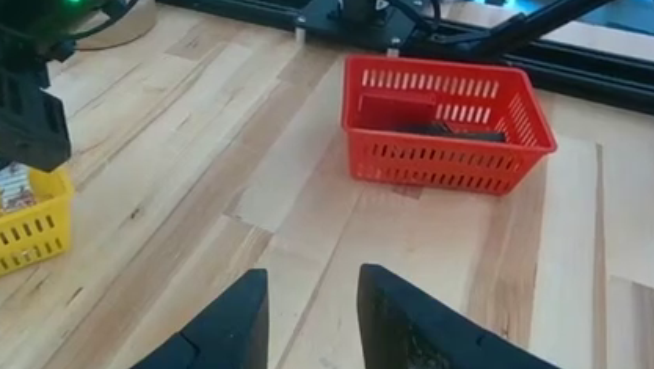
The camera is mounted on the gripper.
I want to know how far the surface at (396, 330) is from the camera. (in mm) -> around 83 mm
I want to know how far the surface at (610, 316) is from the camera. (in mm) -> around 343 mm
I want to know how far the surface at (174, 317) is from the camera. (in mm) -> around 306 mm
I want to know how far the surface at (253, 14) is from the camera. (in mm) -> around 604 mm
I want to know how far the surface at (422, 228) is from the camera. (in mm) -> around 385 mm
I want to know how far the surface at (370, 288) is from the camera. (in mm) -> around 96 mm
